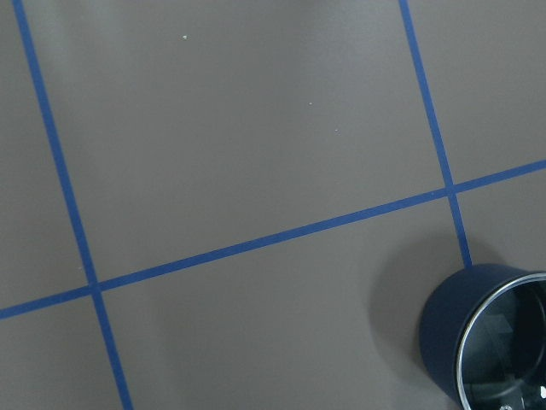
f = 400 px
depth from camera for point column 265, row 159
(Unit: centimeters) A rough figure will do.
43 cm
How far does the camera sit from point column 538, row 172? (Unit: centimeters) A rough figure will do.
46 cm
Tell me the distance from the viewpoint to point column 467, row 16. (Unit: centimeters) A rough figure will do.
45 cm
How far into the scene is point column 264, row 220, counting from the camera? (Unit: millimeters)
430 mm
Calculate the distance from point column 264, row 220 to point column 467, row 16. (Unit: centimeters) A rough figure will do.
33 cm
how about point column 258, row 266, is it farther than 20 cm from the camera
yep
